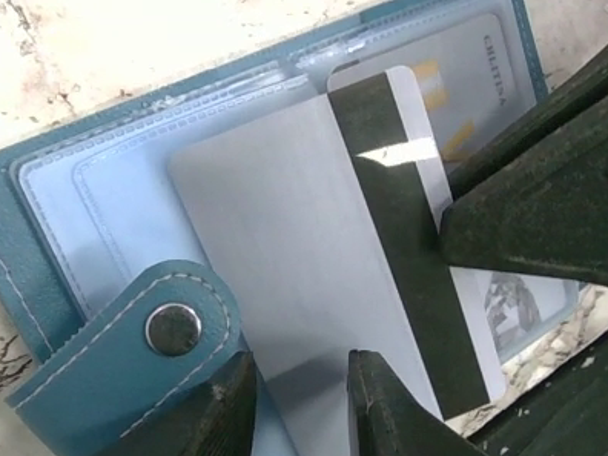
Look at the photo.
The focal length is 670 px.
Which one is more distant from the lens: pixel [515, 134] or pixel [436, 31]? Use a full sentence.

Of pixel [515, 134] and pixel [436, 31], the one with the larger depth is pixel [436, 31].

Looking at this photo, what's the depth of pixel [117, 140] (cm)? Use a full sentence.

The scene depth at pixel [117, 140] is 13.6 cm.

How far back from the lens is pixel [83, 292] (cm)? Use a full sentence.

In camera coordinates, pixel [83, 292] has a depth of 13.2 cm.

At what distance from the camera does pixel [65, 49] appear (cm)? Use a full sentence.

Pixel [65, 49] sits 13.5 cm from the camera.

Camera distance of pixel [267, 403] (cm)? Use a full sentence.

The scene depth at pixel [267, 403] is 14.9 cm.

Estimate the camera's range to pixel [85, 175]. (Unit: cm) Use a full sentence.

Looking through the camera, pixel [85, 175] is about 13.3 cm away.

